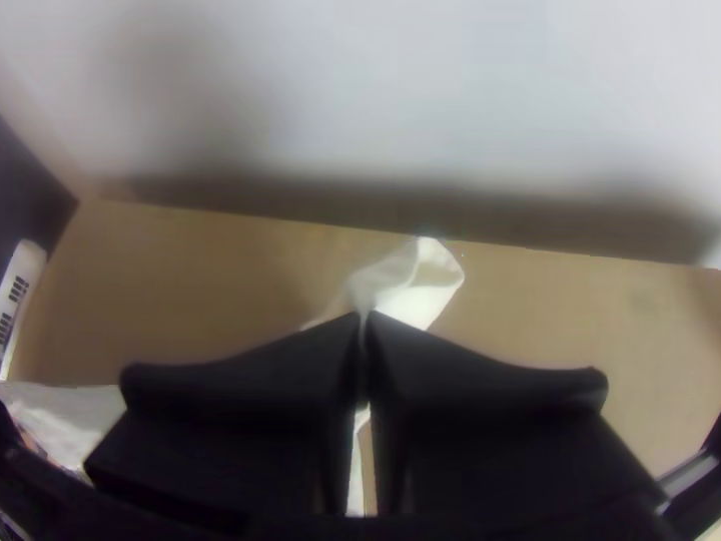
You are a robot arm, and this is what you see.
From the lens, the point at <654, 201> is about 30 cm away.
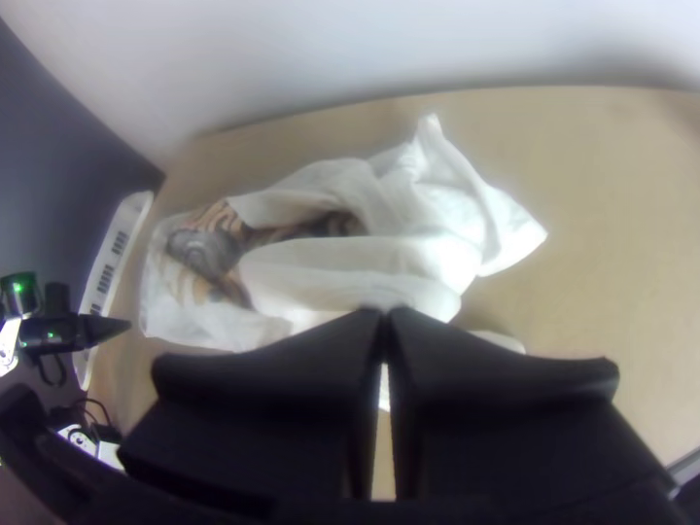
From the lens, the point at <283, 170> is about 47 cm away.
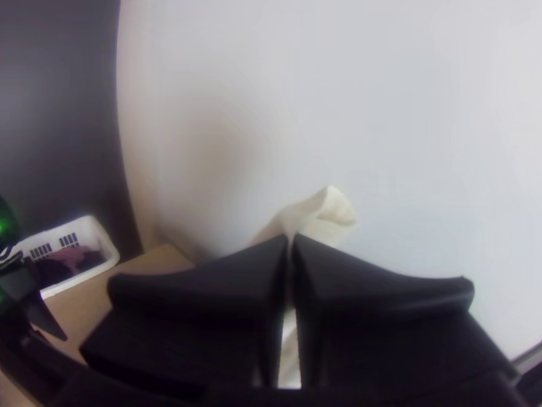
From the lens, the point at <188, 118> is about 67 cm away.
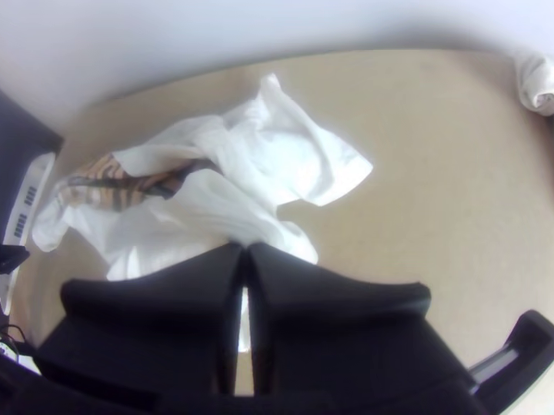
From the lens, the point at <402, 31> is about 37 cm away.
